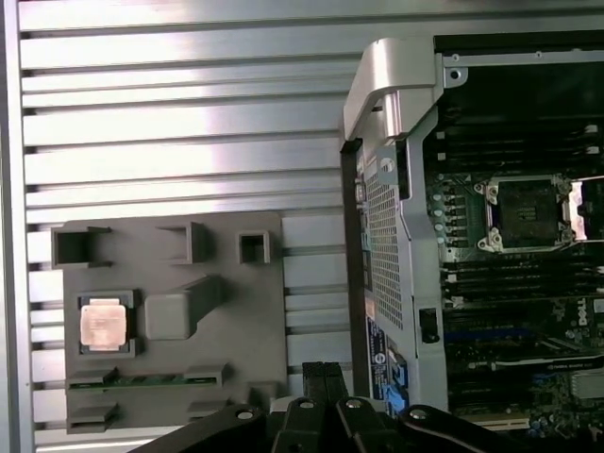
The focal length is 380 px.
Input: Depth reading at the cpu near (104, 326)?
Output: 35.4 cm
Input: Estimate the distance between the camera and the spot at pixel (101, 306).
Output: 35.5 cm
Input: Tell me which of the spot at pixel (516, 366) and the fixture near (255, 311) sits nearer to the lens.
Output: the spot at pixel (516, 366)
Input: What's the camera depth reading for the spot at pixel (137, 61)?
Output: 38.6 cm
